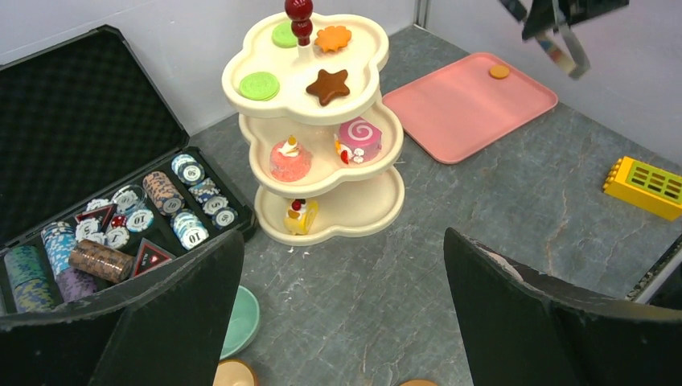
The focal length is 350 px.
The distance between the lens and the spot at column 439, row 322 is 461 millimetres.
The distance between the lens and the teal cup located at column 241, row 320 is 466 millimetres.
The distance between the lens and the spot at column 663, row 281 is 473 millimetres.
